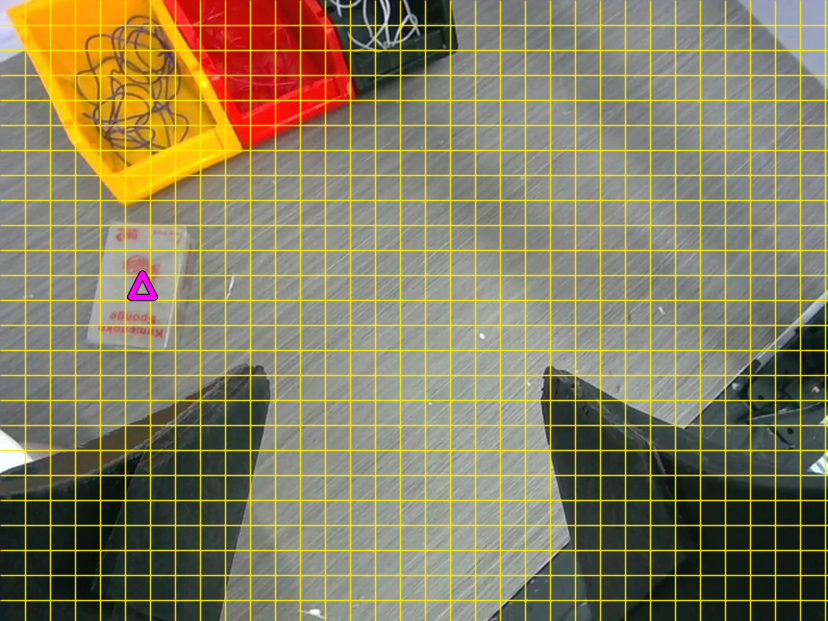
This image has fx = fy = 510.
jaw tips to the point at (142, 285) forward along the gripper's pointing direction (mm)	220
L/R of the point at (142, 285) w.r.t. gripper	left
